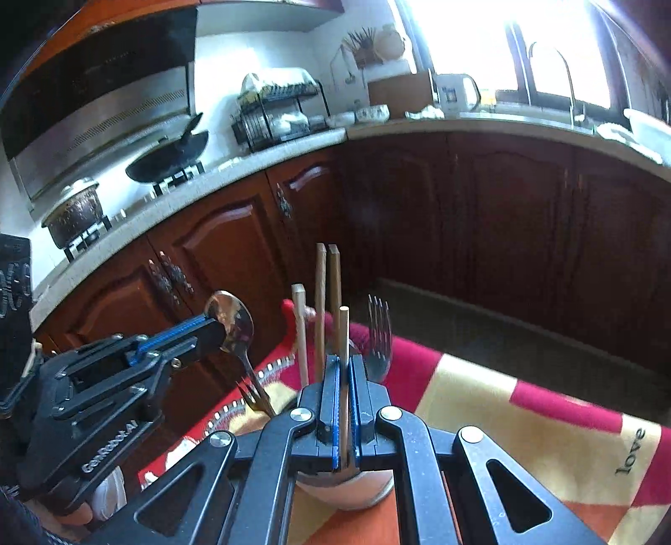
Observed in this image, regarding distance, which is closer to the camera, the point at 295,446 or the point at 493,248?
the point at 295,446

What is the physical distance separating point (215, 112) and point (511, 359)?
1.657m

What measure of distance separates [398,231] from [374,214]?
0.123 meters

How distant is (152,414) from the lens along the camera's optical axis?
80mm

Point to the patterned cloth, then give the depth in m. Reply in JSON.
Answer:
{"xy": [524, 424], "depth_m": 0.195}

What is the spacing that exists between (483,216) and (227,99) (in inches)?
49.90

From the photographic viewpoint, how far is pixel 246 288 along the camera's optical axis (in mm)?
779

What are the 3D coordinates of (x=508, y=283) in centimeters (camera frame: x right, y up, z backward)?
(62.0, 5.4, -80.1)

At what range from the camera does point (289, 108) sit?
1168mm

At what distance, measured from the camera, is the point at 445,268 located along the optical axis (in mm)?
972

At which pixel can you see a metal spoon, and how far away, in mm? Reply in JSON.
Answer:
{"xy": [230, 323], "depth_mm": 149}

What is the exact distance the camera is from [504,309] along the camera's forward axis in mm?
875

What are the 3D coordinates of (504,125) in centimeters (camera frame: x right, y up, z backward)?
(45.8, 47.4, -48.4)

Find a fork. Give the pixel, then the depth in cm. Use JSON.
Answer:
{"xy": [379, 336], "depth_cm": 17.6}

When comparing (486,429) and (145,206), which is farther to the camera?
(145,206)

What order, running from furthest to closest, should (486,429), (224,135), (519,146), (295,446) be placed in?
(224,135) > (519,146) > (486,429) > (295,446)

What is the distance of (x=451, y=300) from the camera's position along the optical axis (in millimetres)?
1052

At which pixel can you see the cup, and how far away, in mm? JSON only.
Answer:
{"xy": [348, 489], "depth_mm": 157}

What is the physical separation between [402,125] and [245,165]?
51.9 centimetres

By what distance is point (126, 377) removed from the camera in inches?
3.33

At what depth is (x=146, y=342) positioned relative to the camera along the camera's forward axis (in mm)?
117

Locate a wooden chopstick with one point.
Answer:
(344, 336)
